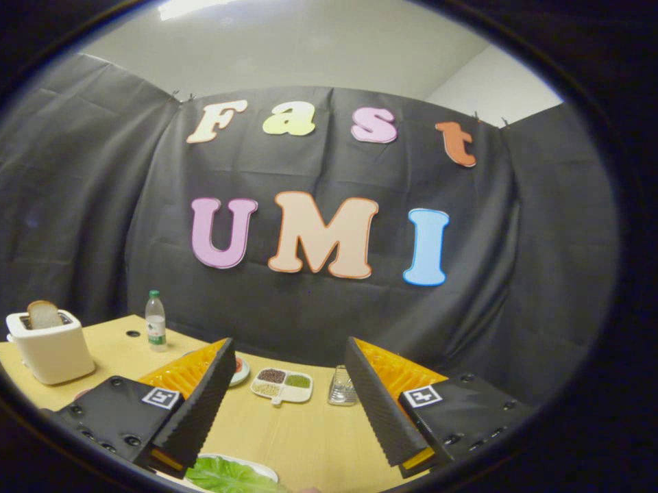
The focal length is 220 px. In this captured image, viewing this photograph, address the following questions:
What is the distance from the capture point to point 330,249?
28.03 inches

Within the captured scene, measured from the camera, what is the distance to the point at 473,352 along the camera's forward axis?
25.62 inches

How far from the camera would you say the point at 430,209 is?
71.3cm

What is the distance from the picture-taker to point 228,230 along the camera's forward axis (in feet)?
2.43

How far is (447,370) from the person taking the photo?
656mm

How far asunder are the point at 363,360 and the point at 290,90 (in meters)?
1.17

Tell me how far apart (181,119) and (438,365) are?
1.79 m

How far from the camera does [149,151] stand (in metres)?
0.77

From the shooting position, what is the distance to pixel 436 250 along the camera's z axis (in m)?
0.70

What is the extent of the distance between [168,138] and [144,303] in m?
0.96

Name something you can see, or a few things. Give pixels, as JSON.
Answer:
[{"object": "counter", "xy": [291, 431]}]

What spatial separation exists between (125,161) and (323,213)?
3.237ft

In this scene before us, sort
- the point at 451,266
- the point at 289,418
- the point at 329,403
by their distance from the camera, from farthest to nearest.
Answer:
the point at 451,266 → the point at 329,403 → the point at 289,418

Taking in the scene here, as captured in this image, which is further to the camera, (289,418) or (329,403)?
(329,403)

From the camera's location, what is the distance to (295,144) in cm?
74.9

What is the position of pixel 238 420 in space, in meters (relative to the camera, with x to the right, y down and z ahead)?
(-0.174, 0.429, 0.308)

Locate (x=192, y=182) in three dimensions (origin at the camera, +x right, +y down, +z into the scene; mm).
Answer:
(-550, -315, 771)

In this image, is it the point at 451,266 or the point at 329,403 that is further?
the point at 451,266
